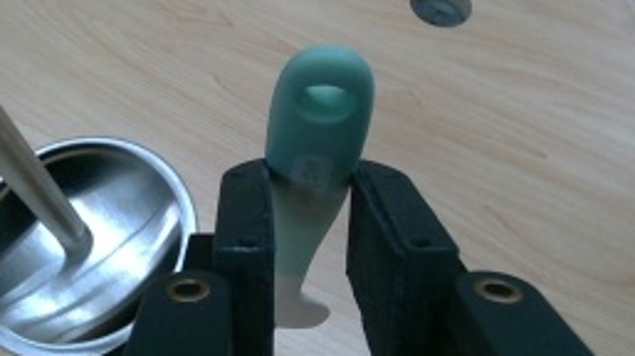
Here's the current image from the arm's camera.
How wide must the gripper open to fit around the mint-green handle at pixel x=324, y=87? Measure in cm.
1.7 cm
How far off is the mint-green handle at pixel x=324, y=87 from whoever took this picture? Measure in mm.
93 mm
